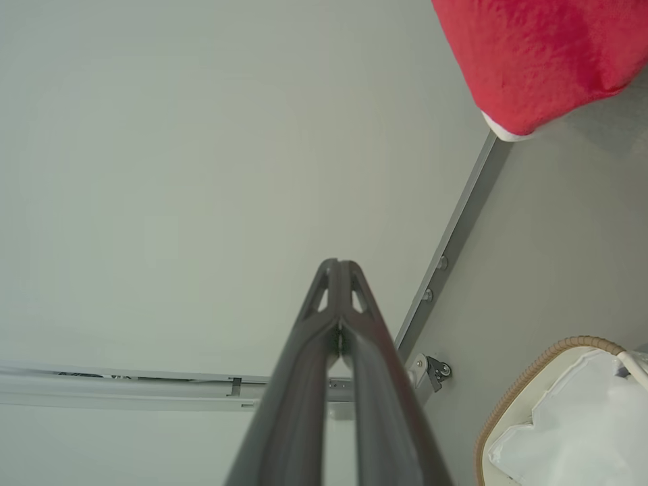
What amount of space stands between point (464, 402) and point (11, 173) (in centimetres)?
98.9

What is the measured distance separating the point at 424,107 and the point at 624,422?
54.1 centimetres

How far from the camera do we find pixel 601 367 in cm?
35.6

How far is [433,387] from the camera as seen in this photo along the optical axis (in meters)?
0.752

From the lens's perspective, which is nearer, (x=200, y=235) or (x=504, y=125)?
(x=504, y=125)

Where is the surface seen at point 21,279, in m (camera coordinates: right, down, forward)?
(-0.619, 0.074, 0.662)

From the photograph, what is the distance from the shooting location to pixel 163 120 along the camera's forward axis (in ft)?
1.845

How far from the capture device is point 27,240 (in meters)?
0.625

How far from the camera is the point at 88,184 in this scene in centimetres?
59.3

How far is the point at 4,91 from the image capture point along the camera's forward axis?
0.502 m

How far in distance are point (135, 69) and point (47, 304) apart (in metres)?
0.534

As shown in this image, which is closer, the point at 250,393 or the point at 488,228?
the point at 488,228

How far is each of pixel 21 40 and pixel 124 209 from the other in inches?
11.63

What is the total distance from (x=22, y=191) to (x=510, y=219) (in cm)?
92.3

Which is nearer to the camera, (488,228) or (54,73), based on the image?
(54,73)

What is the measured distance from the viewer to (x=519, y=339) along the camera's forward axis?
0.597 meters

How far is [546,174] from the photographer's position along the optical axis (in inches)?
23.15

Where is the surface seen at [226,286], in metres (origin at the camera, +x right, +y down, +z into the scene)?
(-0.219, 0.099, 0.748)

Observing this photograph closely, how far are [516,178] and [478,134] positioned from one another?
4.78 inches

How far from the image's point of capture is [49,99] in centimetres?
51.9

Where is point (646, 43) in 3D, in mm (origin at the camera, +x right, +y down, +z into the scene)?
(130, -80, 124)

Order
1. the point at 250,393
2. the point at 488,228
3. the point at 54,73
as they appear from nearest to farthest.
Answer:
1. the point at 54,73
2. the point at 488,228
3. the point at 250,393

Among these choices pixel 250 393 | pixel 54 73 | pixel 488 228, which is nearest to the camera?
pixel 54 73
